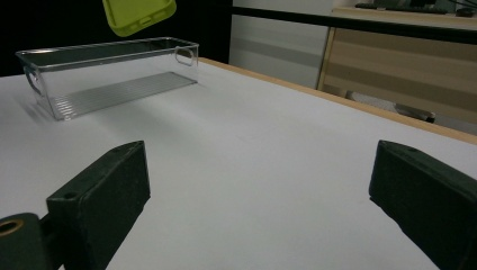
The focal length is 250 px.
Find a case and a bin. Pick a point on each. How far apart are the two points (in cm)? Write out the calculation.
Case: at (140, 14), depth ~ 27.1 cm
Bin: at (113, 70), depth ~ 35.0 cm
Difference in the image plane ~ 8.2 cm
Depth difference = 35.0 - 27.1 = 7.9 cm
Total distance = sqrt(difference in the image plane**2 + depth difference**2) = sqrt(8.2**2 + 7.9**2) = 11.4 cm
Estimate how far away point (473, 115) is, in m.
1.11
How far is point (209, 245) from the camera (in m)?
0.18
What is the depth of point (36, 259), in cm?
4.6
